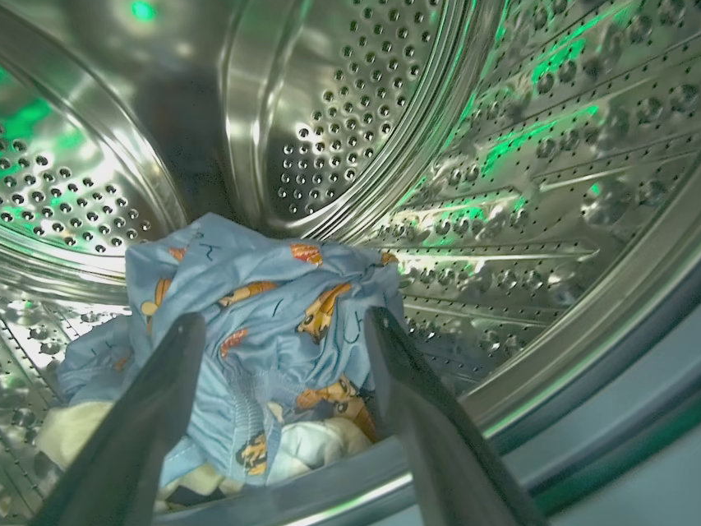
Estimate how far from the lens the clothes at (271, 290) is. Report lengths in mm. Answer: ~227 mm
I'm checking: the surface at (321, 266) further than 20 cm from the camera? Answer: Yes
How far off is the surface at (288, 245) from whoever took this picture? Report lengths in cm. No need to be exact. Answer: ~24 cm
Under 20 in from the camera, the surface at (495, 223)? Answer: Yes
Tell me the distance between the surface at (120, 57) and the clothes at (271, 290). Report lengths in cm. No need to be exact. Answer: ~21 cm
